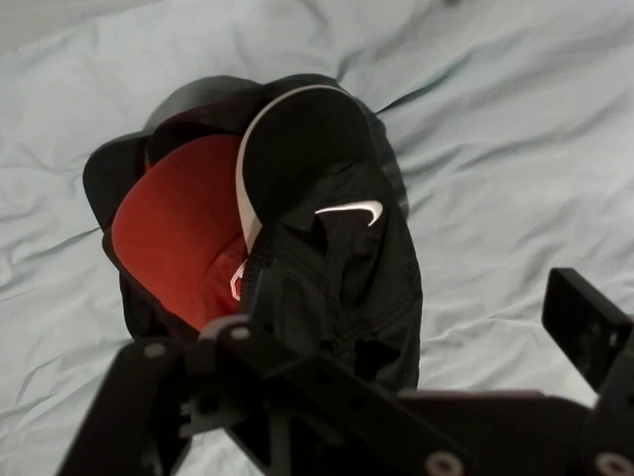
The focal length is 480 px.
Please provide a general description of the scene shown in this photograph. Several baseball caps are piled together on a wrinkled, pale fabric surface. A black cap bearing a white swoosh lies on top, beside a red cap, with darker caps beneath them. Dark mechanical parts, apparently belonging to a gripper, occupy the lower edge of the view.
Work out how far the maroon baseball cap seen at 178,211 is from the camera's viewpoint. Approx. 325 millimeters
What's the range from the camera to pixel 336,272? Approx. 350 millimeters
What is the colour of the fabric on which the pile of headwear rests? Pale greyish white
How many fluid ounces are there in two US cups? 16 US fluid ounces
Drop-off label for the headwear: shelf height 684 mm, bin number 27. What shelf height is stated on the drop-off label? The stated shelf height is 684 mm.
